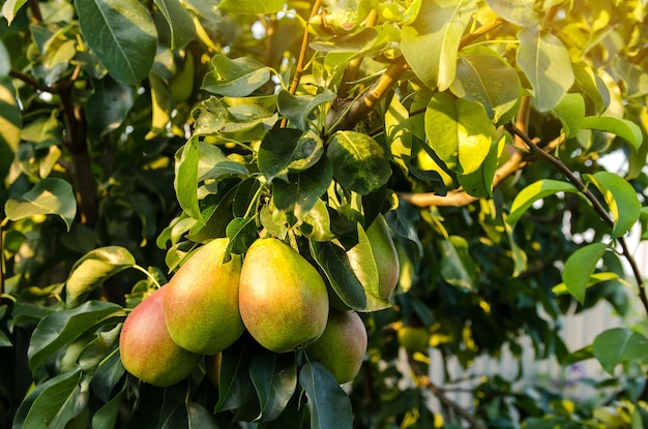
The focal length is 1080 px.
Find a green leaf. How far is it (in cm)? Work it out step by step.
Pixel: (68, 328)
Edge pixels: (28, 350), (116, 304)
Size in pixels = sqrt((116 - 28)**2 + (350 - 304)**2) = 99 px
Physical size ~ 9.4 cm
Depth = focal length * physical size / size in pixels = 1080 * 9.4 / 99 = 102.5 cm
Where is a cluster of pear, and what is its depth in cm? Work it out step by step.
Pixel: (247, 307)
Edge pixels: (121, 332), (394, 286)
Size in pixels = sqrt((394 - 121)**2 + (332 - 286)**2) = 277 px
Physical size ~ 22.4 cm
Depth = focal length * physical size / size in pixels = 1080 * 22.4 / 277 = 87.3 cm
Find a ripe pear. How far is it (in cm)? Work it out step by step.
Pixel: (282, 297)
Edge pixels: (263, 239), (298, 347)
Size in pixels = sqrt((298 - 263)**2 + (347 - 239)**2) = 114 px
Physical size ~ 9.0 cm
Depth = focal length * physical size / size in pixels = 1080 * 9.0 / 114 = 85.3 cm
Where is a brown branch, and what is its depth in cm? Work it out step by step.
Pixel: (384, 89)
Edge pixels: (326, 126), (500, 19)
Size in pixels = sqrt((500 - 326)**2 + (126 - 19)**2) = 204 px
Physical size ~ 16.9 cm
Depth = focal length * physical size / size in pixels = 1080 * 16.9 / 204 = 89.5 cm
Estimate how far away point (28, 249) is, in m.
1.36
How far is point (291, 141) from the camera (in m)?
0.85
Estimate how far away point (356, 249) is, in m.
0.89
